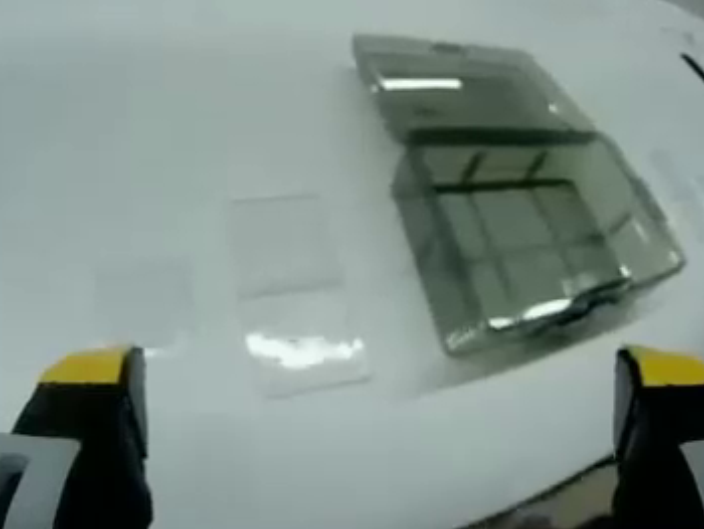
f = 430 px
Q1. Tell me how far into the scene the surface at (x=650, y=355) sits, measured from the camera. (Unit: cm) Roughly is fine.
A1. 9 cm

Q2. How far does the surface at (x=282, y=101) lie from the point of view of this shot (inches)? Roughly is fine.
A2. 11 in

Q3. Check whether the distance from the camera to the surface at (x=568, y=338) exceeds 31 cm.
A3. no

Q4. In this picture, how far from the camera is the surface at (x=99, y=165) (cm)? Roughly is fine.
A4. 22 cm

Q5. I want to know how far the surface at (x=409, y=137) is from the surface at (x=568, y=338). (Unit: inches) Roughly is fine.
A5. 6 in

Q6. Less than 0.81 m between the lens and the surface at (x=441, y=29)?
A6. yes

